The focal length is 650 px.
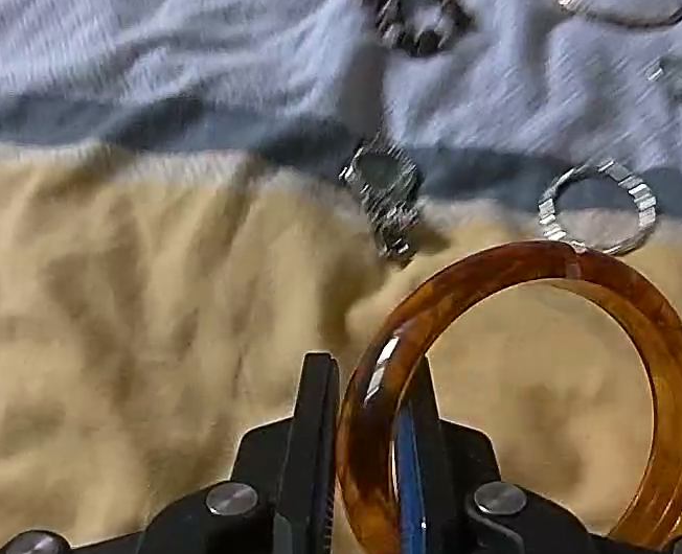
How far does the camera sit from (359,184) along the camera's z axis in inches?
8.44

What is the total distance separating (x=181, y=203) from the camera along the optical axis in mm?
211

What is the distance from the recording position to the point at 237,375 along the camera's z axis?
182 mm

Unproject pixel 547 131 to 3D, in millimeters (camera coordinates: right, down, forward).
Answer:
(76, -53, 225)

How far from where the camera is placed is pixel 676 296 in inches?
7.24

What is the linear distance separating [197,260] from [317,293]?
0.134 feet

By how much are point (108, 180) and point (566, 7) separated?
0.212 metres

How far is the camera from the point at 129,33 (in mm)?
257

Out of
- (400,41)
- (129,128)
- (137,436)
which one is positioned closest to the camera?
(137,436)

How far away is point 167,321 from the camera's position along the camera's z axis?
7.56 inches

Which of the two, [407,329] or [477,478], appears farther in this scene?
[407,329]

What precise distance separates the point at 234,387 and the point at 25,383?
2.64 inches

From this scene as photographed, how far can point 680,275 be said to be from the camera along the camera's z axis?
18.9 cm

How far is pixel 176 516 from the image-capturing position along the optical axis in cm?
7.4

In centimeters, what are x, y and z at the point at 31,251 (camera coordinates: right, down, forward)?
(-10.7, -0.7, 20.5)

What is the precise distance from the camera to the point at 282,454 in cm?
9.2

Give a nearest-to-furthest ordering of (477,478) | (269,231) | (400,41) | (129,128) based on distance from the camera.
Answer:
1. (477,478)
2. (269,231)
3. (129,128)
4. (400,41)

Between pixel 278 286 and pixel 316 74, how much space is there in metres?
0.092

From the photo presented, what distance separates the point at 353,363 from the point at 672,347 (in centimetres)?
9.1

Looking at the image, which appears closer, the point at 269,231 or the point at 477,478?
the point at 477,478

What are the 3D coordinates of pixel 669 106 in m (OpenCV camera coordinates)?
(0.132, -0.066, 0.228)

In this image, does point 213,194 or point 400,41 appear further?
point 400,41

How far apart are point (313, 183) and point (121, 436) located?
0.103m
